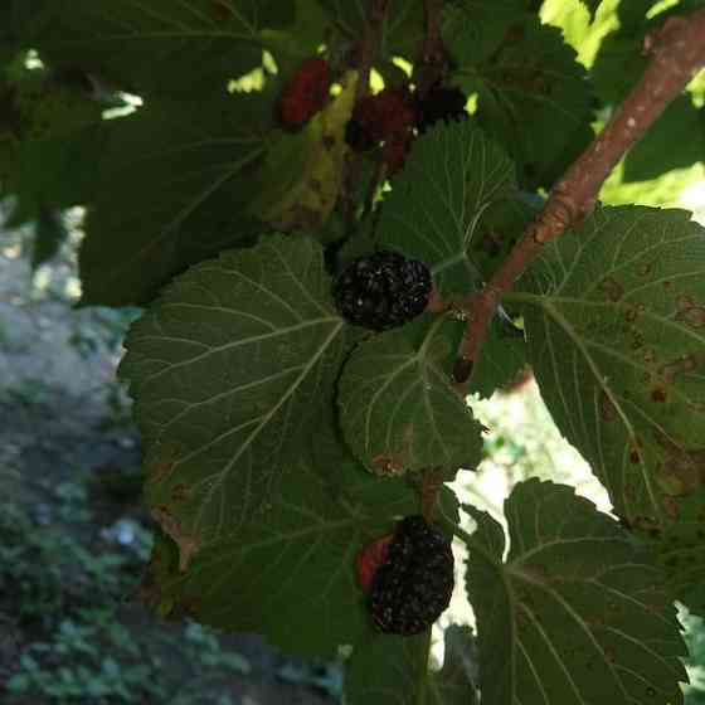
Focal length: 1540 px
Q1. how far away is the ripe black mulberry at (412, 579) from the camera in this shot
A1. 0.287 meters

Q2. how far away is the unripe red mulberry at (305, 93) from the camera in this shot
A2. 0.373 meters

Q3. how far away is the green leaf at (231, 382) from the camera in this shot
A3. 0.285 meters

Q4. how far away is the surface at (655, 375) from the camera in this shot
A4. 0.276 meters

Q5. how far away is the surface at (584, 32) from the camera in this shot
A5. 0.405 meters

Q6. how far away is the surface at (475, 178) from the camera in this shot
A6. 0.307 meters

